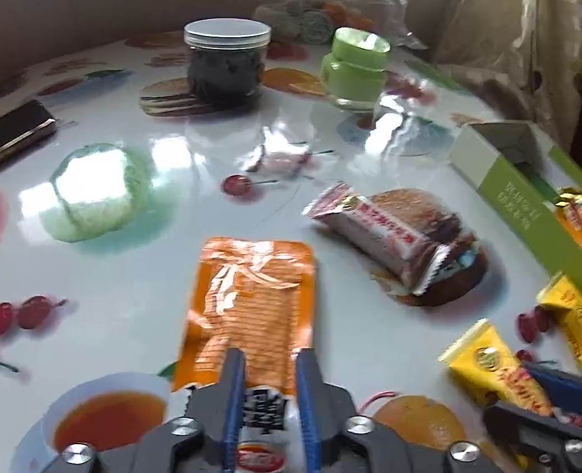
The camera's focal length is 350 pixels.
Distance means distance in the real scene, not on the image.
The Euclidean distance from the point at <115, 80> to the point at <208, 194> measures 20 cm.
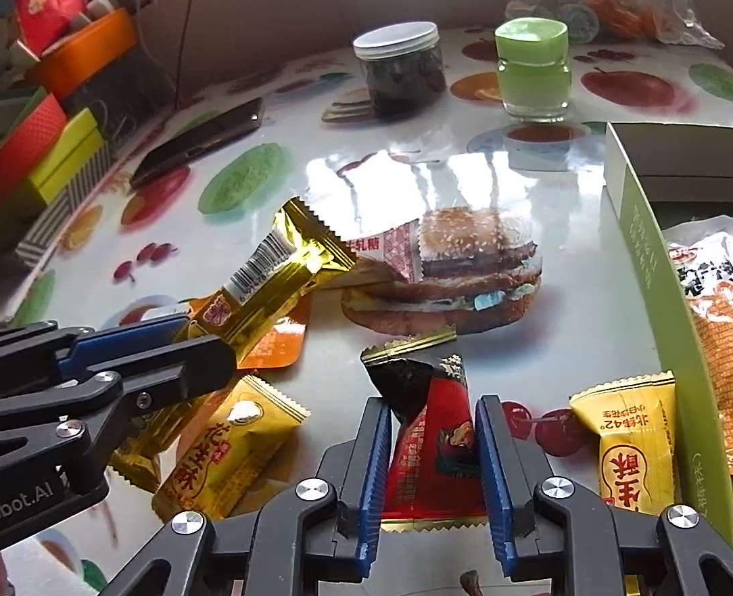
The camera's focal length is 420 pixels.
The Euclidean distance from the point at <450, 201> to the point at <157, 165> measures 33 cm.
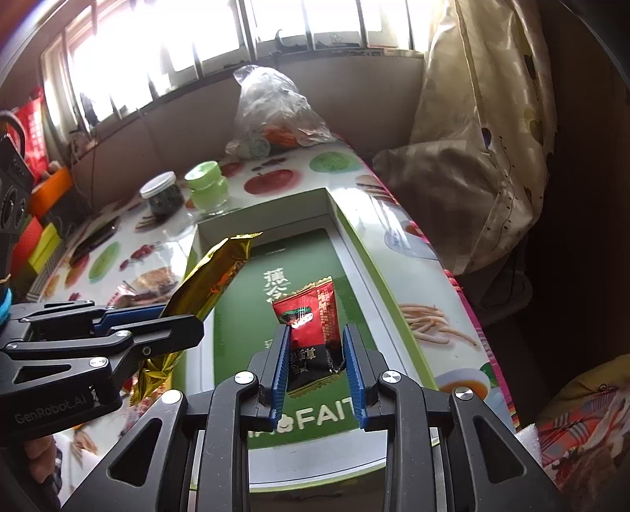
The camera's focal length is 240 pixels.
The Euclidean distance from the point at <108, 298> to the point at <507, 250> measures 69 cm.
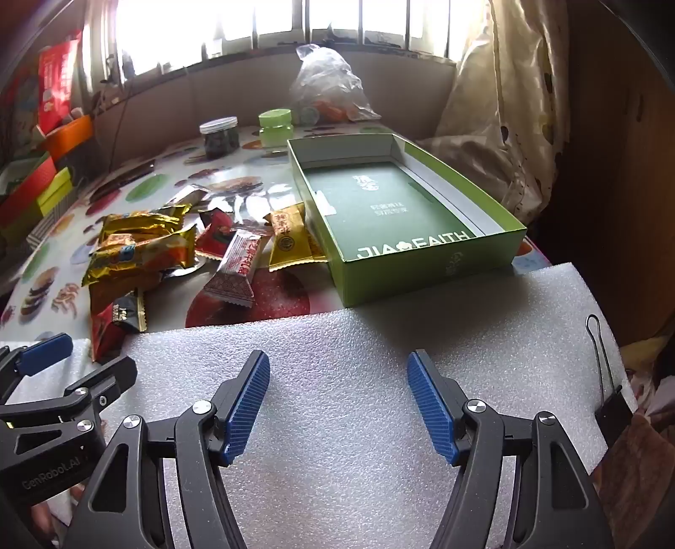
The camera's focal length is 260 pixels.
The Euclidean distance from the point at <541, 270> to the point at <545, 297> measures 3 cm.
